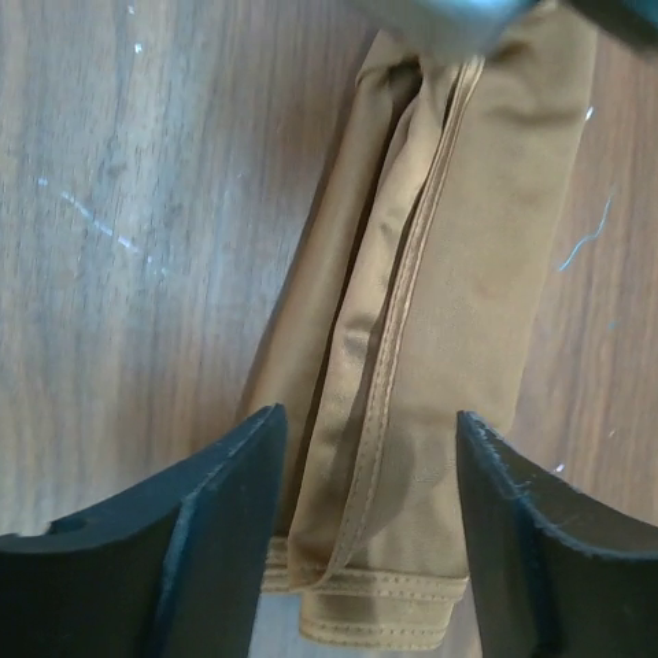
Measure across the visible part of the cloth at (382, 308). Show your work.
Real span: about 9.3 cm
Opposite edges: (288, 283), (527, 348)
Apparent span = sqrt((527 - 288)^2 + (348 - 283)^2) = 248 px
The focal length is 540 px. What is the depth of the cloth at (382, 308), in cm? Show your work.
Distance = focal length * real span / apparent span = 540 * 9.3 / 248 = 20.2 cm
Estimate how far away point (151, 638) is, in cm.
6.8
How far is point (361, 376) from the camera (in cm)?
18.1
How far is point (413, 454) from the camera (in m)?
0.186
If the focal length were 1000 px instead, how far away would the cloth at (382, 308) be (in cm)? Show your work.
Distance = focal length * real span / apparent span = 1000 * 9.3 / 248 = 37.5 cm
